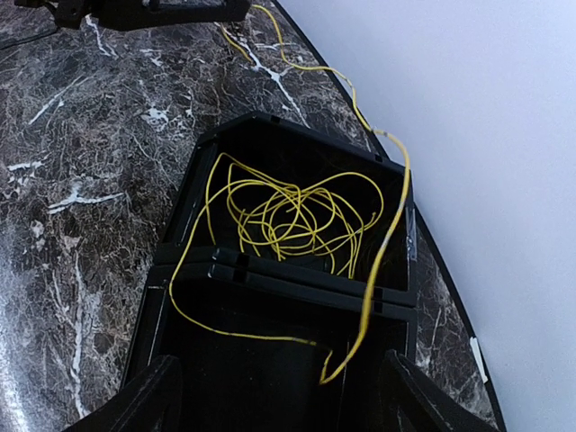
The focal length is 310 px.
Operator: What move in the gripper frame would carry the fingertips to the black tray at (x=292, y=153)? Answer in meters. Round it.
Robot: 0.01 m right, 0.03 m up, 0.18 m forward
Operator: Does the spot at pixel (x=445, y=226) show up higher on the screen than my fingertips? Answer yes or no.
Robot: Yes
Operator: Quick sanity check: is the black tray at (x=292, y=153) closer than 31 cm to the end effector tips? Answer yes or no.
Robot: Yes
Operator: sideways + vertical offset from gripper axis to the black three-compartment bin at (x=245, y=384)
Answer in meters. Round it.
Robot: 0.03 m left, 0.12 m down
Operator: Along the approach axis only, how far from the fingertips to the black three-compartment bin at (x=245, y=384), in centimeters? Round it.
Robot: About 7 cm
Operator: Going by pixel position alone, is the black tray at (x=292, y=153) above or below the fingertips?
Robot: Above
